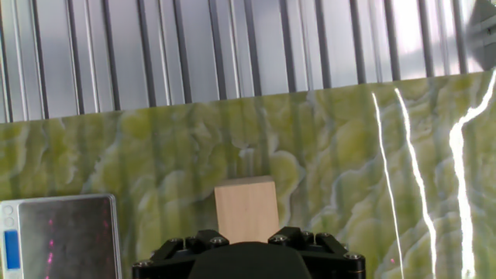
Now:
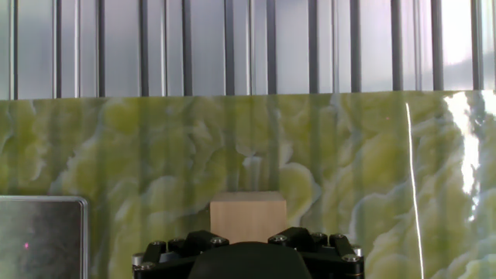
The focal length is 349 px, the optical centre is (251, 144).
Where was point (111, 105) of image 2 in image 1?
[126, 117]
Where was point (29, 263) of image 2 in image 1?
[72, 250]
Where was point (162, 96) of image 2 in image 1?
[167, 105]
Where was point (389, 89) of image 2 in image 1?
[355, 83]
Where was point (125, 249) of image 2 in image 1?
[148, 233]
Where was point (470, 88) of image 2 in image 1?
[424, 76]
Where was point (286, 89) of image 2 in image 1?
[269, 89]
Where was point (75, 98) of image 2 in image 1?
[96, 113]
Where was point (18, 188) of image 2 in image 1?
[56, 191]
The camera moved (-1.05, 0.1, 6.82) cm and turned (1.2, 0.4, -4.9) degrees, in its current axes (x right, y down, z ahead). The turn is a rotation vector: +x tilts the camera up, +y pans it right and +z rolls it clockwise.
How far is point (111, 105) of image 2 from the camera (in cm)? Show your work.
In image 1: (126, 117)
Lens distortion: small
With the camera's turn undone = (126, 117) rotated by (-1.2, -0.4, 4.9) degrees = (126, 114)
Disparity in x = 126 - 111 = 15 px
Pixels from centre = 126 - 251 = -125 px
Depth = (focal length * move right - pixels from centre * move ahead) / disparity = (349 * (-1.05) - (-125) * 6.82) / 15 = (-366.45 - (-852.5)) / 15 = 486.05 / 15 = 32.4 cm
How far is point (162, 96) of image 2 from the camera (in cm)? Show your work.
In image 1: (167, 105)
Lens distortion: small
With the camera's turn undone = (167, 105) rotated by (-1.2, -0.4, 4.9) degrees = (168, 105)
Disparity in y = 105 - 96 = 9 px, too small to triangulate
Estimated depth ~ 32.7 cm
